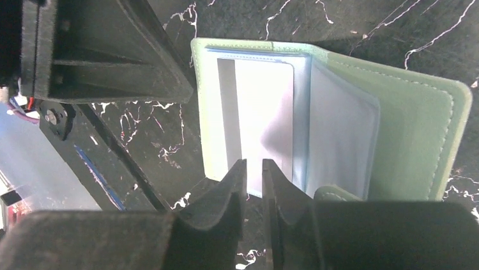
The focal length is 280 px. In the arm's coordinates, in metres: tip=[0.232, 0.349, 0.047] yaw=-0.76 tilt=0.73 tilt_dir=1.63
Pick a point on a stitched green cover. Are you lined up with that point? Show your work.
Stitched green cover: at (425, 102)
Going straight down, the gripper lands at: (275, 148)
Gap right in the image ≈ 0.071 m
Gap up in the image ≈ 0.040 m
Image right, in the arm's axes = (cos(yaw), sin(yaw)) = (cos(-0.76), sin(-0.76)) = (0.725, -0.689)
Image up, in the arm's axes = (-sin(yaw), cos(yaw)) = (0.689, 0.725)
Move = gap right × image right + gap up × image up = 0.071 × (0.725, -0.689) + 0.040 × (0.689, 0.725) = (0.079, -0.020) m
New position = tip + move = (0.232, 0.349) + (0.079, -0.020) = (0.311, 0.329) m
Distance to move = √(0.079² + (-0.020)²) = 0.081 m
Lined up (within 0.02 m)? 0.081 ≥ 0.02, so no
